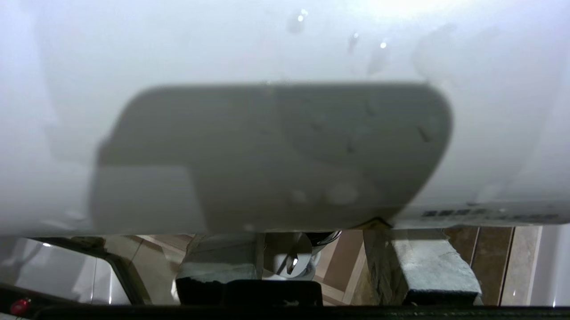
depth of the surface at (53, 292) (centimeters) = 55.1
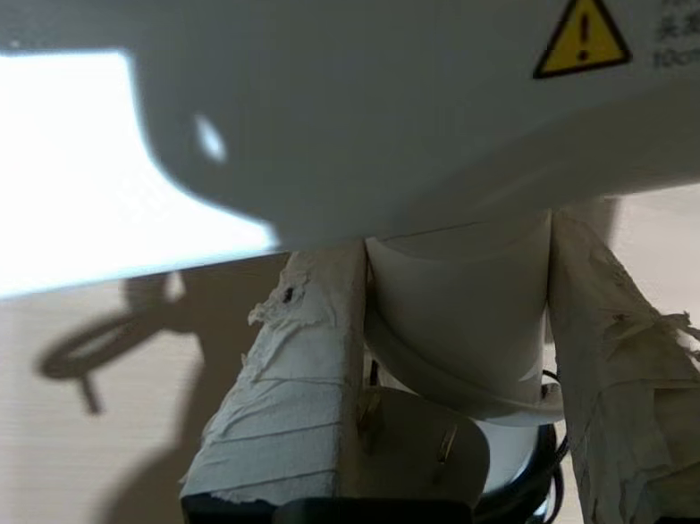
depth of the surface at (167, 386) (centimeters) = 45.7
